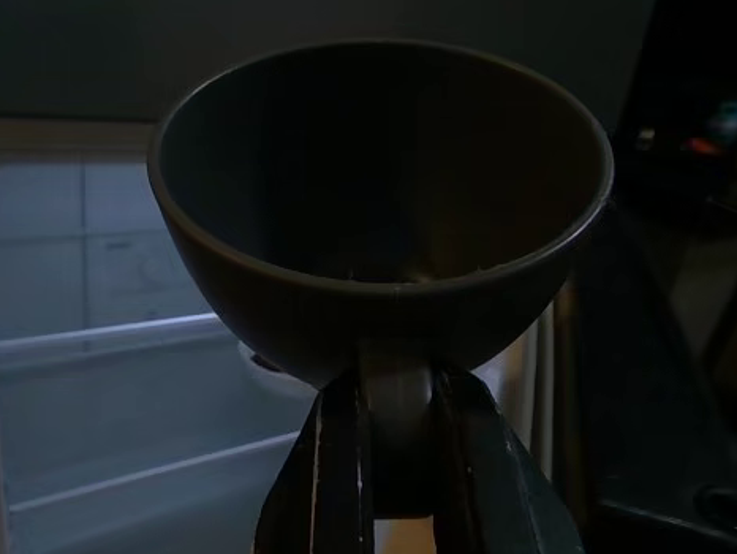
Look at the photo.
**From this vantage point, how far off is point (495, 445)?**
As far as I can tell, point (495, 445) is 0.08 metres from the camera.

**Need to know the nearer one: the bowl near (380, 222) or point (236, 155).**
Of the bowl near (380, 222) and point (236, 155), the camera is closer to point (236, 155).

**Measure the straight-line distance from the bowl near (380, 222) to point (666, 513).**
As the crow flies, the bowl near (380, 222) to point (666, 513) is 0.11 metres.

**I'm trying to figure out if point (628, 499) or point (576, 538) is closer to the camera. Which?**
For point (628, 499) versus point (576, 538), closer to the camera is point (576, 538).

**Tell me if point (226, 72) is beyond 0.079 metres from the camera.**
Yep.

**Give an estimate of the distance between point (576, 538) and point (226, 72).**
Point (576, 538) and point (226, 72) are 0.12 metres apart.

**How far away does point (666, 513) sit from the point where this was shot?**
In camera coordinates, point (666, 513) has a depth of 0.10 metres.

